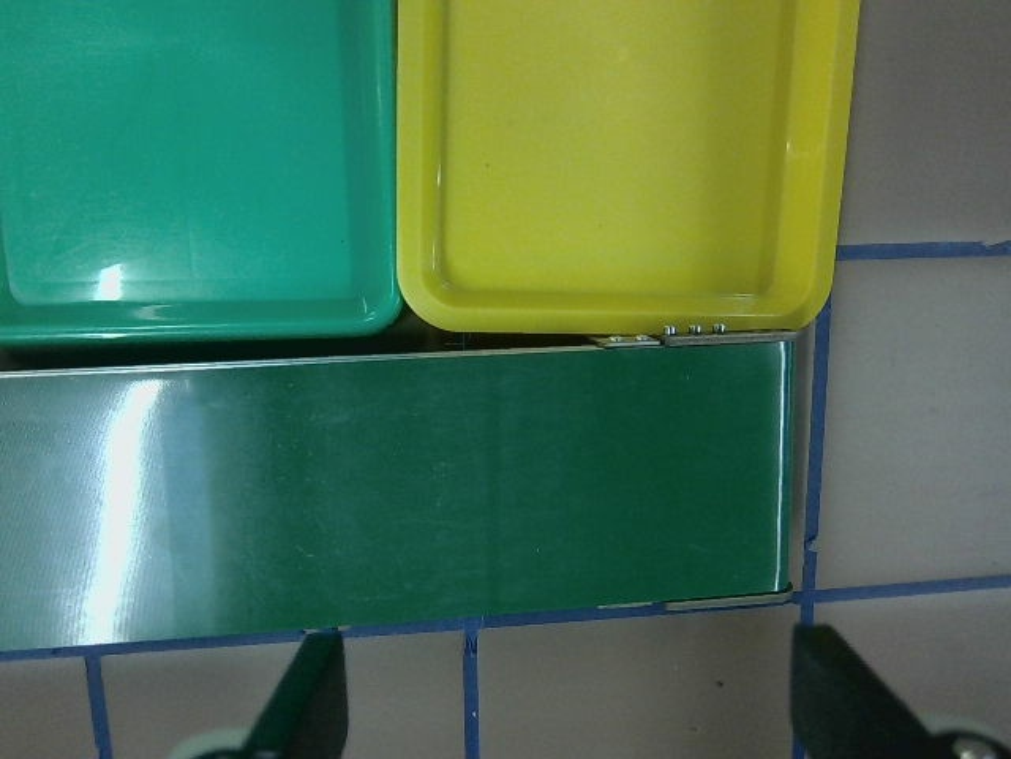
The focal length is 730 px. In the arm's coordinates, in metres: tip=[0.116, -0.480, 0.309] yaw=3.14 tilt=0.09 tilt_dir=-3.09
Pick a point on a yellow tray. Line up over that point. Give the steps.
Yellow tray: pixel (623, 165)
Going straight down, the gripper lands at: (490, 439)
Error right in the picture ≈ 0.090 m
Error up in the picture ≈ 0.156 m
Picture right, in the arm's axes = (cos(yaw), sin(yaw)) = (cos(3.14), sin(3.14)) = (-1.000, 0.002)
Picture up, in the arm's axes = (-sin(yaw), cos(yaw)) = (-0.002, -1.000)
Move = error right · picture right + error up · picture up = 0.090 · (-1.000, 0.002) + 0.156 · (-0.002, -1.000) = (-0.090, -0.156) m
Target = tip + move = (0.116, -0.480) + (-0.090, -0.156) = (0.026, -0.636) m
Length of the move = √((-0.090)² + (-0.156)²) = 0.180 m
Lined up before moving (within 0.02 m)? 0.180 ≥ 0.02, so no
